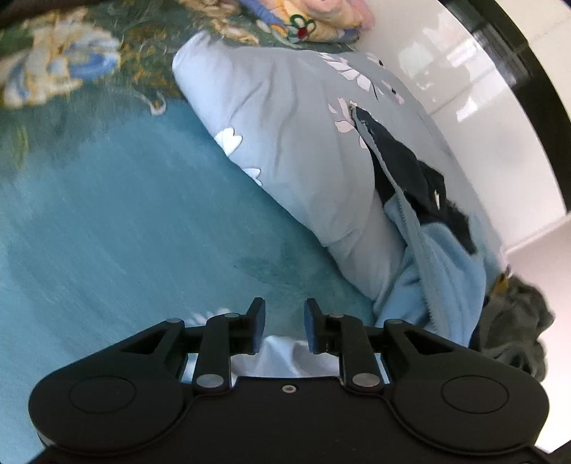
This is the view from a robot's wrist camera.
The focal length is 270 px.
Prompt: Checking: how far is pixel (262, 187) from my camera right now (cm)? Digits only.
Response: 26.0

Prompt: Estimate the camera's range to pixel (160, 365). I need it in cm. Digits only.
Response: 6.0

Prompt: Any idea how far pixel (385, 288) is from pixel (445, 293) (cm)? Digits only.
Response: 6.7

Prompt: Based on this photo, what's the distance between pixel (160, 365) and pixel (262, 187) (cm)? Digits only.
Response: 21.7

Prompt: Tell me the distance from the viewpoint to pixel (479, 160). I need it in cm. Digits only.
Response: 120.5

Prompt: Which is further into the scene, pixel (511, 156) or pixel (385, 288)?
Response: pixel (511, 156)

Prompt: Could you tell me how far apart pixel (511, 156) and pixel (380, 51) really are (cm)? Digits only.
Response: 95.4

